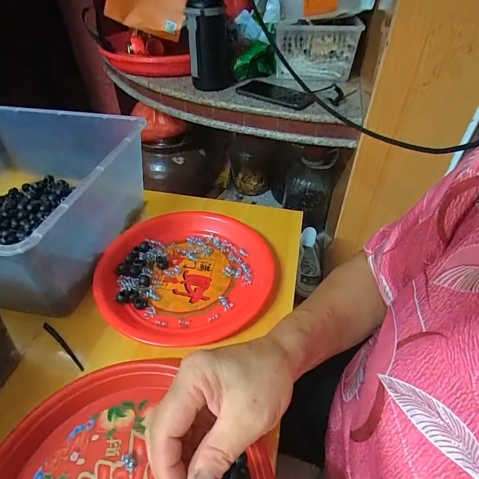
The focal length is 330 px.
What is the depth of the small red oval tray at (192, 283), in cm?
44.0
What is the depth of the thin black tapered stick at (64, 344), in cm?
37.7
